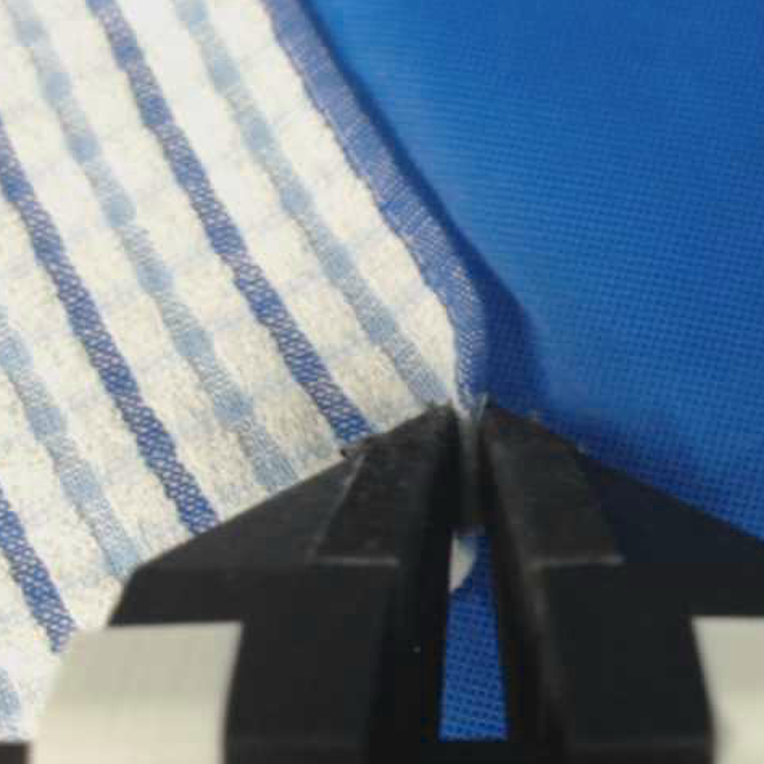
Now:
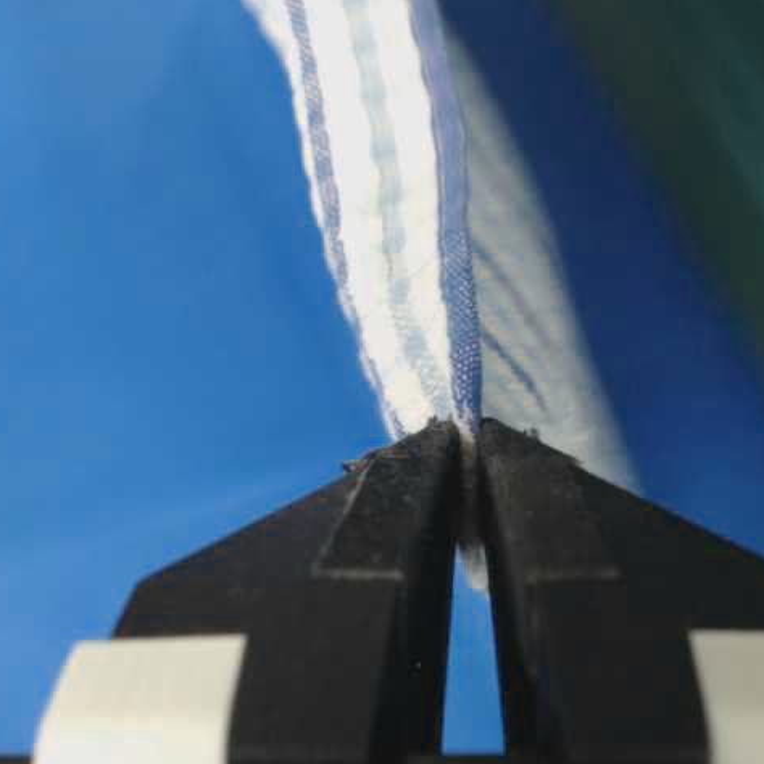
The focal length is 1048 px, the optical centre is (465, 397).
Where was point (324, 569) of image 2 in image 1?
on the gripper
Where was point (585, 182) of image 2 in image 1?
out of view
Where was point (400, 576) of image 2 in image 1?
on the gripper
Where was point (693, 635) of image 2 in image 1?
on the gripper
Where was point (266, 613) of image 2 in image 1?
on the gripper
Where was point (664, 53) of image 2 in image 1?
out of view
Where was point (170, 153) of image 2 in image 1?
out of view
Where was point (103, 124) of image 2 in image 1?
out of view
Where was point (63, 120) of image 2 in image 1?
out of view
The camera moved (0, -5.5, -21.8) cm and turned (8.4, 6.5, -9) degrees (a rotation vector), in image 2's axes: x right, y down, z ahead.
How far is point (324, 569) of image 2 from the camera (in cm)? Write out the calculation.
Match in image 1: it moves with the camera, so can't triangulate
Depth ≈ 8.6 cm
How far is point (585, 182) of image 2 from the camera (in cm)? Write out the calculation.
Match in image 1: out of view, so can't triangulate
Depth ≈ 44.8 cm
